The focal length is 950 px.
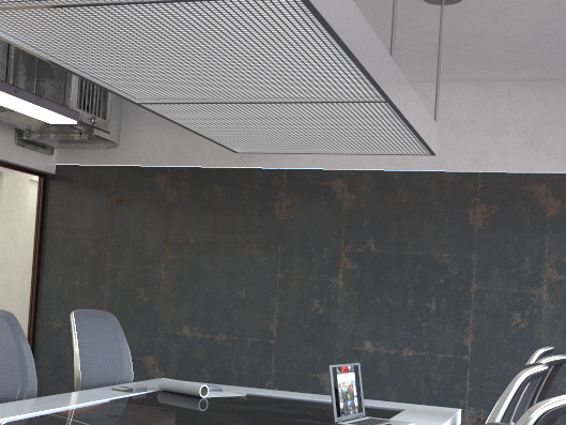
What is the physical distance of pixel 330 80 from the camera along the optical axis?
14.2 feet

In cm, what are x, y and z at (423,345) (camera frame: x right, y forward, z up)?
(126, 857, -119)

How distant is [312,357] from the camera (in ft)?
29.0

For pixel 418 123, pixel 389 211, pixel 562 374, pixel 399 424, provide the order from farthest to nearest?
1. pixel 389 211
2. pixel 562 374
3. pixel 418 123
4. pixel 399 424

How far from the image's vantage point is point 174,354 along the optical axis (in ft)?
30.3

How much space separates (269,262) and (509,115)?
2558mm

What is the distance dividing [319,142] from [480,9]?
1530mm

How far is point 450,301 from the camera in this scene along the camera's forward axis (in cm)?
854

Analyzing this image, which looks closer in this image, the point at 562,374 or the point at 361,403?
the point at 361,403

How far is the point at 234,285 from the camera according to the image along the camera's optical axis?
9.13m

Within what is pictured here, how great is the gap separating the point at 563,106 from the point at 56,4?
6.06 m

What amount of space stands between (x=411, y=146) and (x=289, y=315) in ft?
10.9

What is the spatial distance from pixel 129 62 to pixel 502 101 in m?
5.13

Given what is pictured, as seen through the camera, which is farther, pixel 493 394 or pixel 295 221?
pixel 295 221

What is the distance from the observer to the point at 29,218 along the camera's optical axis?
377 inches

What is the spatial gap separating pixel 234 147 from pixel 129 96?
5.34 ft

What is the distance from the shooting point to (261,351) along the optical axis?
899cm

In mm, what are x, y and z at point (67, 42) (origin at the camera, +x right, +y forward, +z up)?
(-884, 3891, 699)

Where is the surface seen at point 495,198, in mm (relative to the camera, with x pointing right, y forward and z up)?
(1874, 8530, 118)

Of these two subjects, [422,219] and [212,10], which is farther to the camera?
[422,219]

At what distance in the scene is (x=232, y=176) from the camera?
30.3ft

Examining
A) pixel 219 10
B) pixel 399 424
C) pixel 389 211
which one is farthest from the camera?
pixel 389 211

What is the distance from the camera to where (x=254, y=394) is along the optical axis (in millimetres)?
5486
